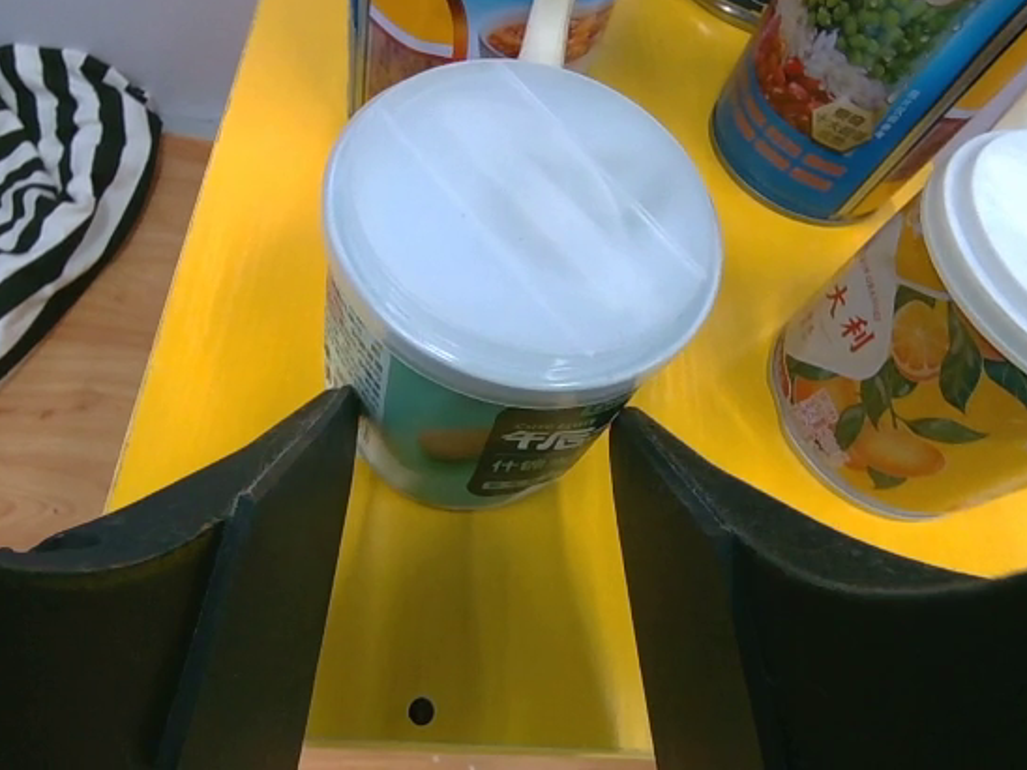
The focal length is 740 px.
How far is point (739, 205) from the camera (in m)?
0.23
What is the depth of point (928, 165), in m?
0.22
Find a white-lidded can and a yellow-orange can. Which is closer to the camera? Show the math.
White-lidded can: at (521, 227), depth ≈ 11.0 cm
Yellow-orange can: at (921, 375), depth ≈ 14.9 cm
Comparison: 11.0 < 14.9
Closer: white-lidded can
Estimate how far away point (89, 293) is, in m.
0.55
